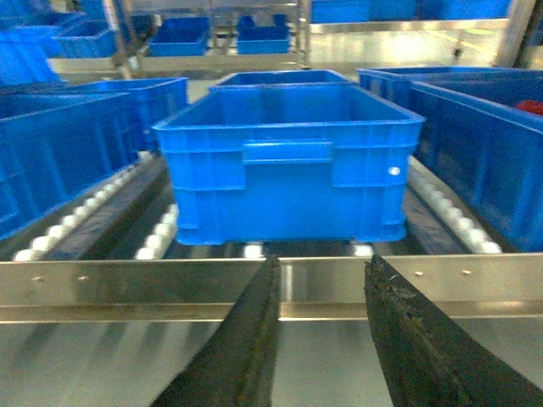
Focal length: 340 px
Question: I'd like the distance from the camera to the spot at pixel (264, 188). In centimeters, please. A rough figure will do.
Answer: about 42 centimeters

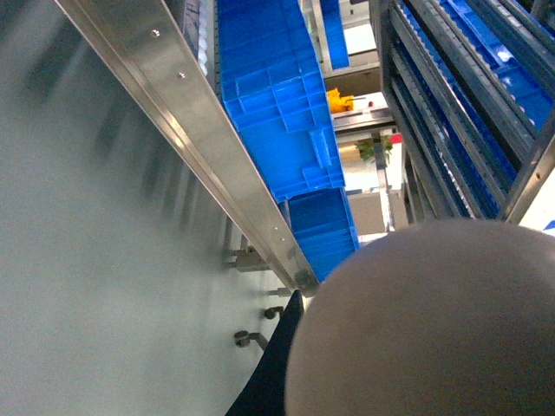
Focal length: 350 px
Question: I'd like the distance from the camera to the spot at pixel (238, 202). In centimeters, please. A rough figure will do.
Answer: about 70 centimeters

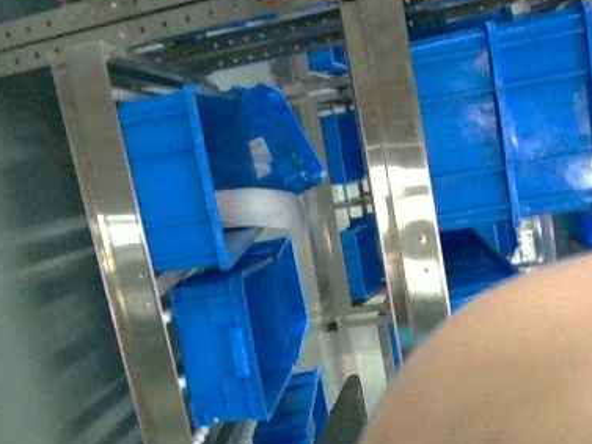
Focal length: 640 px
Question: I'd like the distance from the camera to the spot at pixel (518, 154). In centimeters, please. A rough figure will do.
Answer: about 106 centimeters

